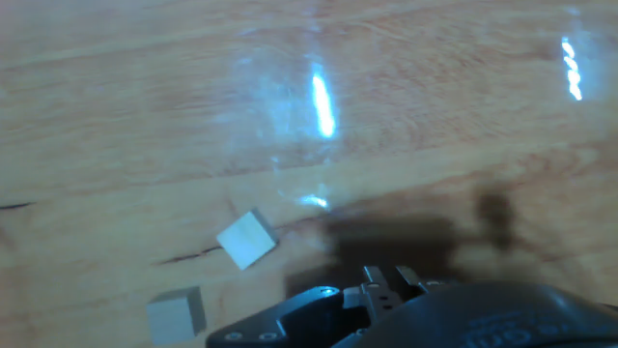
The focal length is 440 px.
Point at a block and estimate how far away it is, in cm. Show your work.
Position in the image: (175, 309)
Opposite edges: (149, 321), (203, 311)
Size in pixels = √((203 - 149)² + (321 - 311)²) = 55 px
Actual size ≈ 3.8 cm
Distance = focal length · actual size / size in pixels = 440 · 3.8 / 55 = 30.4 cm
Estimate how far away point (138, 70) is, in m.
0.326
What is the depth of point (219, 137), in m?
0.329
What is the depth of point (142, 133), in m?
0.328
